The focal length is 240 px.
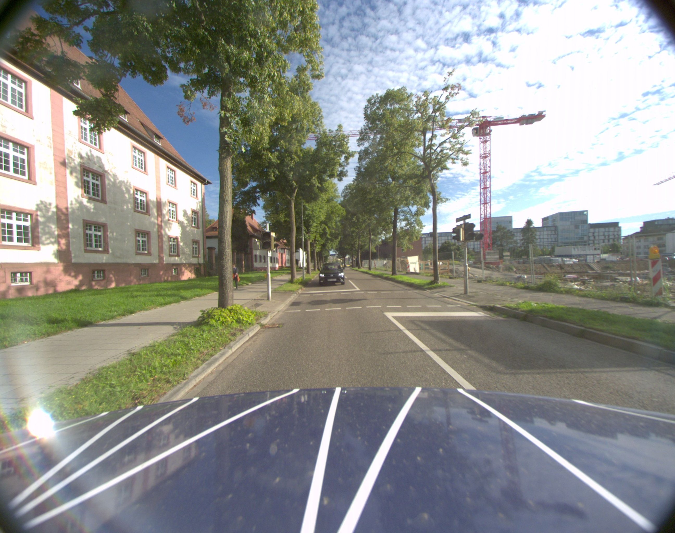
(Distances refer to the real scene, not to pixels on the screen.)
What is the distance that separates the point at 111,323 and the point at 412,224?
66.5ft

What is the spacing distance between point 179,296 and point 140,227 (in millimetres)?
12346

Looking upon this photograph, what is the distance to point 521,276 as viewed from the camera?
133 ft

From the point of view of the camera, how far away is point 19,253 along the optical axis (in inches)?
447

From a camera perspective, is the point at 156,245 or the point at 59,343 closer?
the point at 59,343

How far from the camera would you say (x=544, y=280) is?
32.6 feet

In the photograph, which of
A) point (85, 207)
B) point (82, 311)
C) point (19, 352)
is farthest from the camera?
point (85, 207)

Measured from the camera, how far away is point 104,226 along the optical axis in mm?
15641

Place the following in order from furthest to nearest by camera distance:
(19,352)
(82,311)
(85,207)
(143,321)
1. (85,207)
2. (82,311)
3. (143,321)
4. (19,352)

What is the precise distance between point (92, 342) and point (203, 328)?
7.39 feet

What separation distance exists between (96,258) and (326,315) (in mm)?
16779

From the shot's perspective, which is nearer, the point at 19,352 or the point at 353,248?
the point at 19,352

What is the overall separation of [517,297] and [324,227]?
3778 cm

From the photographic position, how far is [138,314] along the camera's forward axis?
24.8 feet

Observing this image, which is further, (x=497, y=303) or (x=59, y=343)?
(x=497, y=303)

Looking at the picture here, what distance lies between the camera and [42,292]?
1217 cm

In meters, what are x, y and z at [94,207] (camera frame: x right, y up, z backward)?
(-15.50, 3.89, -15.04)

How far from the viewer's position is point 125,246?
1724cm

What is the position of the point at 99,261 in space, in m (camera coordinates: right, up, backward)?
(-15.39, 0.51, -15.26)

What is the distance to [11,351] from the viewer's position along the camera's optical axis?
451cm

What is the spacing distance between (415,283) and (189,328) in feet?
41.1

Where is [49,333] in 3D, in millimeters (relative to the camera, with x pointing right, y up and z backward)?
(-6589, -1465, -5401)

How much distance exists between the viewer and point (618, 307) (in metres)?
7.03
